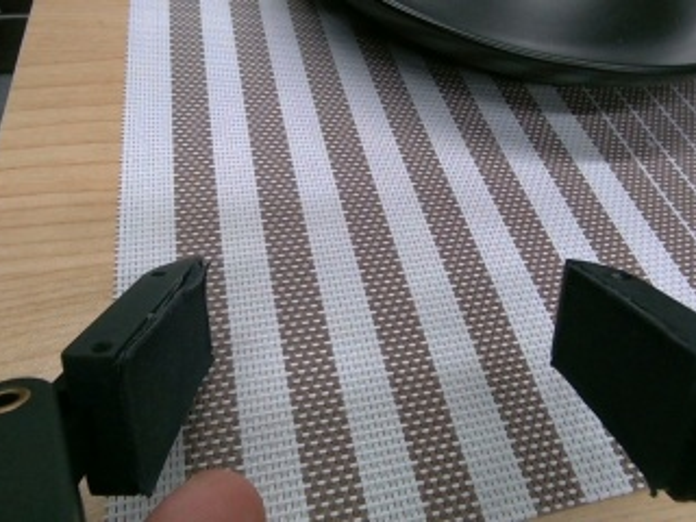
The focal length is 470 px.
(1) I need the actual distance from the point at (70, 292) to the point at (433, 242), not the on-screen one. Round it.
Solution: ~9 cm.
(2) I need the actual distance from the point at (185, 379) to the point at (675, 338), not the on-screen one. Round it.
Solution: ~7 cm.
(3) I need the actual distance from the point at (288, 31) to the point at (560, 59), not the on-screen one. Round it.
Solution: ~10 cm.
